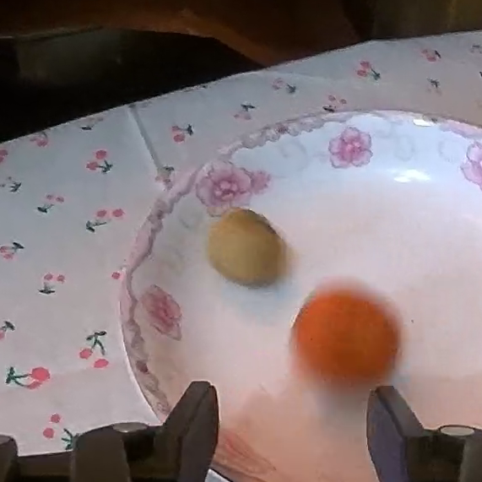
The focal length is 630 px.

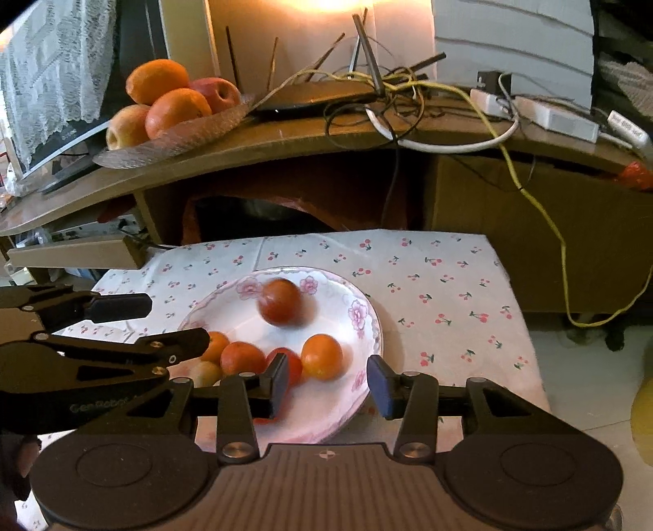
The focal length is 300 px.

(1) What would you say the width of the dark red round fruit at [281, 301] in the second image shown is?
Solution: 4 centimeters.
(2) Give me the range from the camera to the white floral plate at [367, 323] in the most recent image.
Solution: 24 centimeters.
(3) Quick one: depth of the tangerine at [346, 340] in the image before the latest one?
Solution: 20 centimeters.
